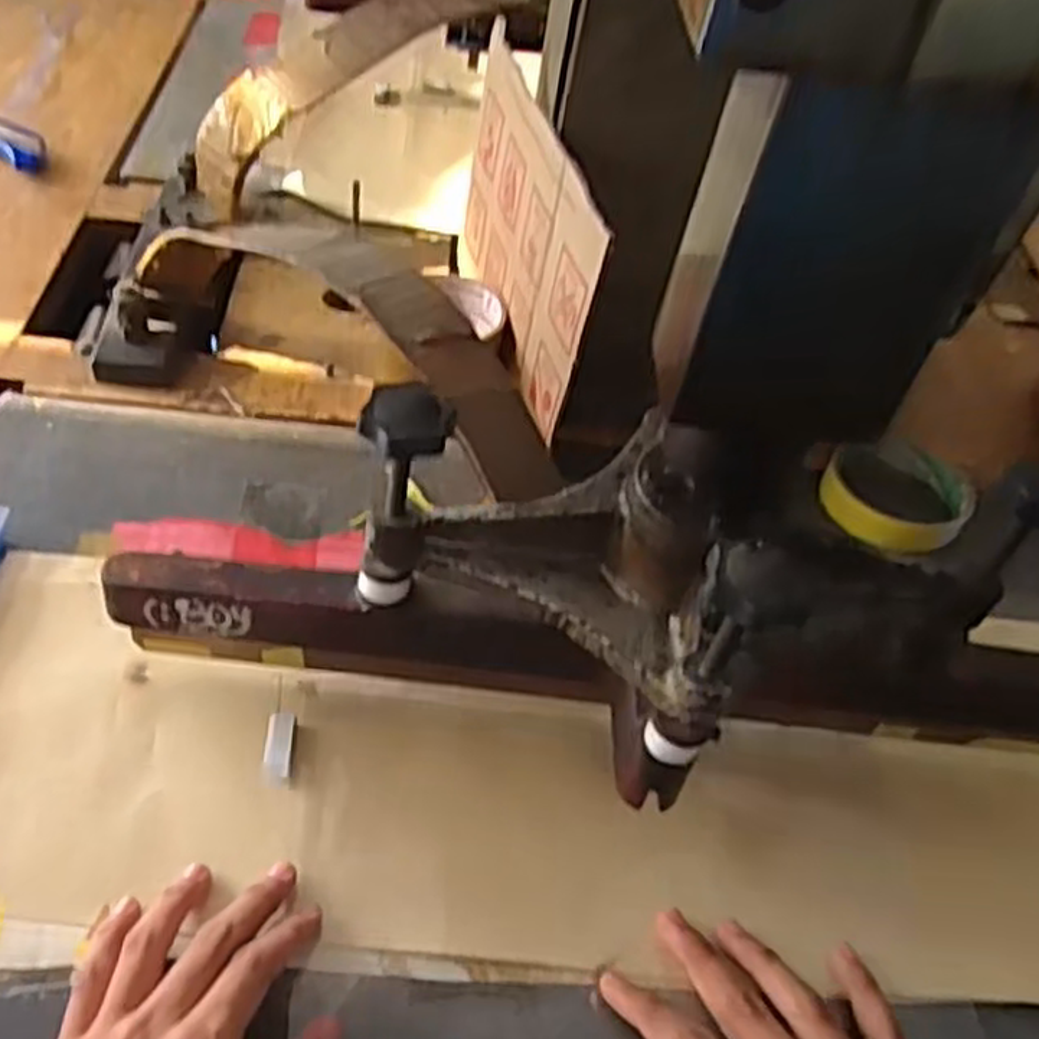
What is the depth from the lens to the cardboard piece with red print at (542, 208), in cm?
59.5
